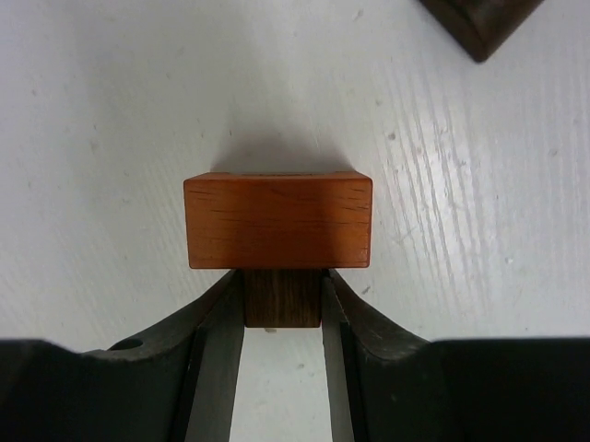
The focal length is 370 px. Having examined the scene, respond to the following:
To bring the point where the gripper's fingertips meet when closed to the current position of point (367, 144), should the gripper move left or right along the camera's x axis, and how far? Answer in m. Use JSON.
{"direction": "right", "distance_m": 0.031}

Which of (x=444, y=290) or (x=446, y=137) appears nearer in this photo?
(x=446, y=137)

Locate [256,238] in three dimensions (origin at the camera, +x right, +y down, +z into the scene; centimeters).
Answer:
(-1.3, 0.5, 11.7)

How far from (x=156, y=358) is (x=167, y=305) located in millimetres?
112

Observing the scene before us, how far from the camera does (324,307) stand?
0.418ft

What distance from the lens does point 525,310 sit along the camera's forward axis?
154mm

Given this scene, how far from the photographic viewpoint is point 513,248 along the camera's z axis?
0.475ft

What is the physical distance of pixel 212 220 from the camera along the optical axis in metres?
0.115

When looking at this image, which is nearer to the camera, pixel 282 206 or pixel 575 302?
pixel 282 206

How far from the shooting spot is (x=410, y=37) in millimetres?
121

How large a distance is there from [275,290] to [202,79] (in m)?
0.080

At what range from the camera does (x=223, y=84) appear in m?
0.129

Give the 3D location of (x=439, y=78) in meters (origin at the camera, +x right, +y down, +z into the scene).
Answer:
(0.049, -0.050, 0.125)

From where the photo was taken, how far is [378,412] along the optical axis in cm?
5.6

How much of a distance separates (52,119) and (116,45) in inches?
1.52

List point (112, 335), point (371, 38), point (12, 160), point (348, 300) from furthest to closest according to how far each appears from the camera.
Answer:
point (112, 335)
point (12, 160)
point (371, 38)
point (348, 300)

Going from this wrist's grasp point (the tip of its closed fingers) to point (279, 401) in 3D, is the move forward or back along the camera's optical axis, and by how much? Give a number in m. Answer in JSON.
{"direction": "forward", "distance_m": 0.028}

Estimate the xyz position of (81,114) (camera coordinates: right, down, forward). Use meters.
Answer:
(-0.080, -0.041, 0.135)

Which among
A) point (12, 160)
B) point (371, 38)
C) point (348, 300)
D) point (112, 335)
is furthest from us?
point (112, 335)

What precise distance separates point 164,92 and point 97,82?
0.025 m

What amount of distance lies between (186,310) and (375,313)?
0.162ft

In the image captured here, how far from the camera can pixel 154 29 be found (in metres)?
0.124

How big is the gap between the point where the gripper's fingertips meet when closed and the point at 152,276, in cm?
5.8

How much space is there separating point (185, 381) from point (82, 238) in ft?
0.362

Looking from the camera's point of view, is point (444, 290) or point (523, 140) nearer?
point (523, 140)

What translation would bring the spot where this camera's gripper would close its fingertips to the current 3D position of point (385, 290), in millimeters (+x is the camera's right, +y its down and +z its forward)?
(43, 9, 5)

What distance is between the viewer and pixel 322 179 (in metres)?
0.112
